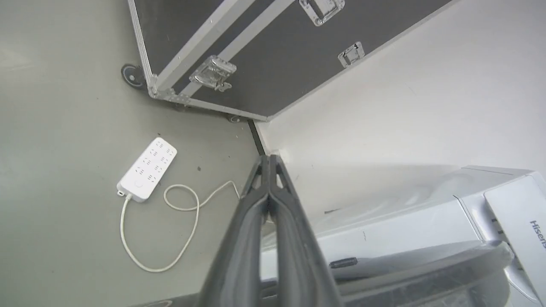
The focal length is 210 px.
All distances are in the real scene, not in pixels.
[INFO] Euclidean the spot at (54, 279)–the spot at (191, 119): 75 cm
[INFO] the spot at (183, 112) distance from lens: 100 cm
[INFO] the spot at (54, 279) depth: 43 cm
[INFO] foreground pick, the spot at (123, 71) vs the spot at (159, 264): the spot at (159, 264)
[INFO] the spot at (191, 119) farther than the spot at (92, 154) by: 41 cm
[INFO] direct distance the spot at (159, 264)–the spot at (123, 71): 76 cm
